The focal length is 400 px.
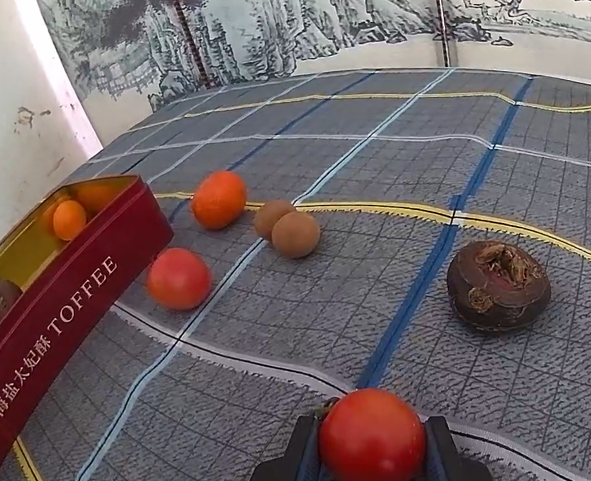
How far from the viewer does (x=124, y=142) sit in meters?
0.645

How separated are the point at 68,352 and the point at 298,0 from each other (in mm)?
653

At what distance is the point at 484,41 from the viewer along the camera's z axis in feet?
1.714

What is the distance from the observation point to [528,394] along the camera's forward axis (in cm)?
11.1

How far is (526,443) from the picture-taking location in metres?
0.098

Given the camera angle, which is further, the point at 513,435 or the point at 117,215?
the point at 117,215

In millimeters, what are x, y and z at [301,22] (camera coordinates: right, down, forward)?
(-7, -399, 646)

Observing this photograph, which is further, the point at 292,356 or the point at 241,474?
the point at 292,356

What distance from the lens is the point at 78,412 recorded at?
0.567 feet

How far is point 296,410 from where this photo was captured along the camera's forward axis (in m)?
0.136

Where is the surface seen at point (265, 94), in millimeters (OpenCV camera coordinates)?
(-50, -213, 554)

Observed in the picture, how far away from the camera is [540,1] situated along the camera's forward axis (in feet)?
1.400

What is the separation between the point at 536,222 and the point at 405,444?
5.73 inches

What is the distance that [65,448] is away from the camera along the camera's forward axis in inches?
6.18

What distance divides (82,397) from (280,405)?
0.120 metres

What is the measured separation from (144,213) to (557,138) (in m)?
0.299

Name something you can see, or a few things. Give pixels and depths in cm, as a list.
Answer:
- red tomato [372, 438]: 9.4 cm

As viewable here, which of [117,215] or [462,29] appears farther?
[462,29]
